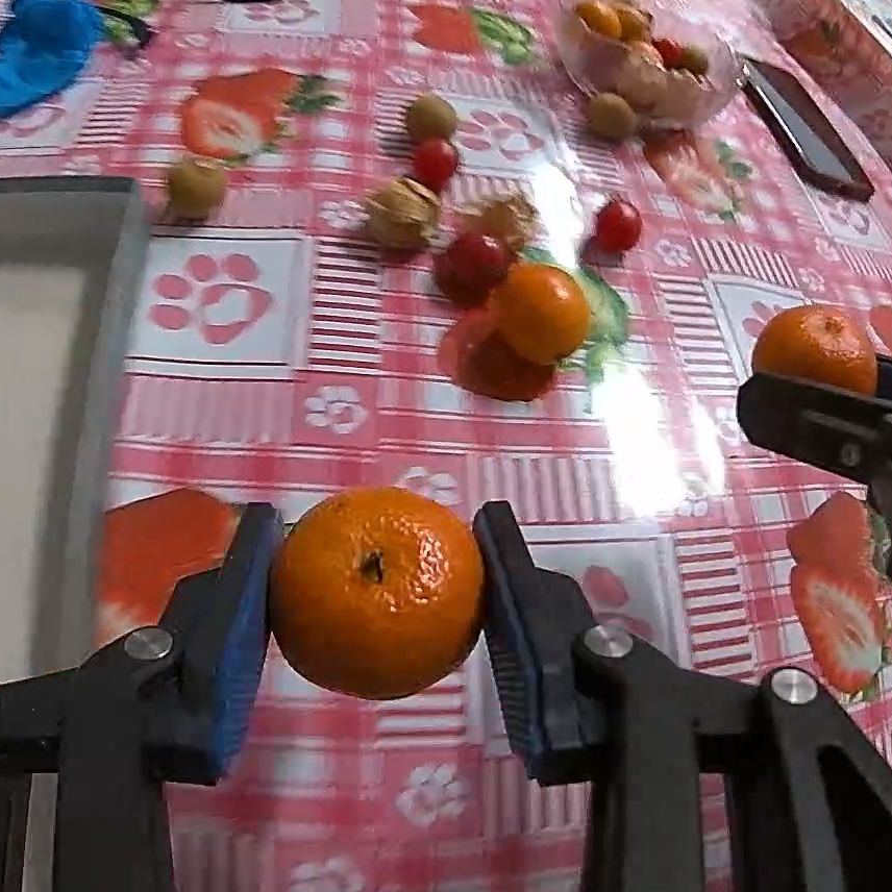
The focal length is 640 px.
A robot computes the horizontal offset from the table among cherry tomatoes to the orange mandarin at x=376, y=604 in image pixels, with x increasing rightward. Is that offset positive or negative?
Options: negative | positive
negative
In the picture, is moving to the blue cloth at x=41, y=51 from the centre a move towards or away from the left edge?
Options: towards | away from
towards
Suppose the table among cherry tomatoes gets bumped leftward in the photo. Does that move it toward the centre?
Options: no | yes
yes
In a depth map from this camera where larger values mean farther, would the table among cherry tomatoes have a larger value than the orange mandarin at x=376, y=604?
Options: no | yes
yes
